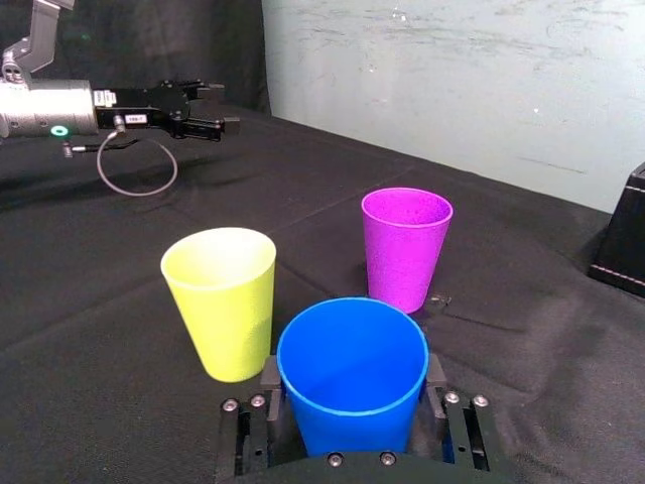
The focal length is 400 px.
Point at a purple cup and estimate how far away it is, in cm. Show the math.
Location: (401, 276)
Edges: (364, 235), (437, 258)
Size in pixels = √((437 − 364)² + (258 − 235)²) = 77 px
Physical size ≈ 5.4 cm
Depth = focal length × physical size ÷ size in pixels = 400 × 5.4 ÷ 77 = 28.1 cm
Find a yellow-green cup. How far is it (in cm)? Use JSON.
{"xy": [218, 271], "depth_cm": 25.6}
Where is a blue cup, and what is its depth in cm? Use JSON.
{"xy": [353, 353], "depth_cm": 19.0}
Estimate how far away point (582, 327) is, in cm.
29.1
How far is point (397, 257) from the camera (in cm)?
27.0
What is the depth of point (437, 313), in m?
0.305
